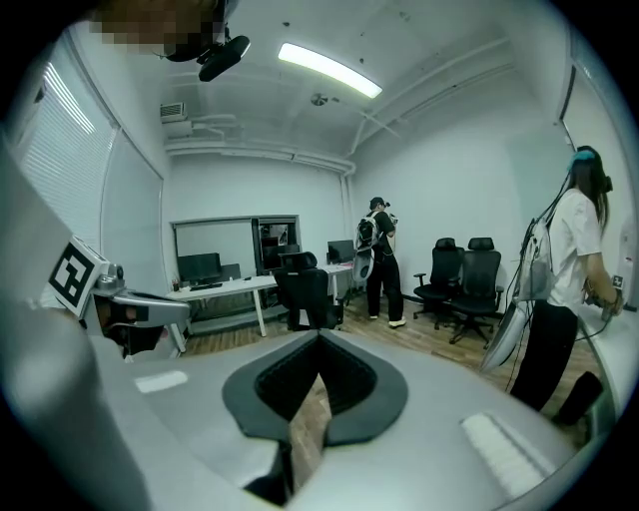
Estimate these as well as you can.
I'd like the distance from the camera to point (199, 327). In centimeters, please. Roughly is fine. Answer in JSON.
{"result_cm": 200}

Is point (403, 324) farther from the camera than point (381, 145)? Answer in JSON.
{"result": false}

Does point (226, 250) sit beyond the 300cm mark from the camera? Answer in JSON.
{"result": false}

